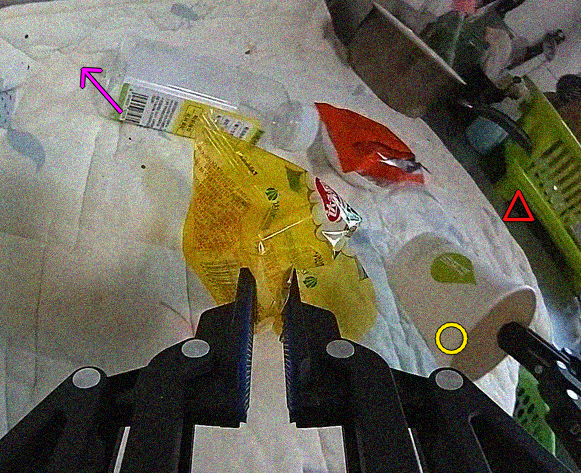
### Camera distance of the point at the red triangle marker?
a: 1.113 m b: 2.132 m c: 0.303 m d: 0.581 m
d

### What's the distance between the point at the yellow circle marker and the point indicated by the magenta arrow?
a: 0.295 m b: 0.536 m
a

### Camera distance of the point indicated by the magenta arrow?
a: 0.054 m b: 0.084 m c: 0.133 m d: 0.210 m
d

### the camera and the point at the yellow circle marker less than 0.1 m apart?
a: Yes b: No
b

